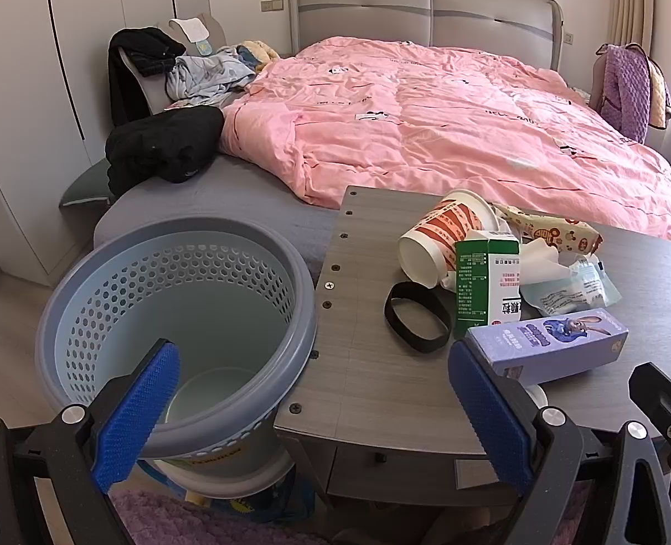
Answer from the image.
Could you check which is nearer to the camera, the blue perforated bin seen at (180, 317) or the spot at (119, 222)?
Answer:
blue perforated bin seen at (180, 317)
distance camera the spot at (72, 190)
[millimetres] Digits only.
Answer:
1109
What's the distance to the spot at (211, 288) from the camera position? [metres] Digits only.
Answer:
0.407
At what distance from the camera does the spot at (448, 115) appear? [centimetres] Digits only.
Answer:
88.6
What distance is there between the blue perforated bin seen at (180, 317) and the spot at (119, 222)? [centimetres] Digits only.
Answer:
39.5
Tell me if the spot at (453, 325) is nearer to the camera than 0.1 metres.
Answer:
No
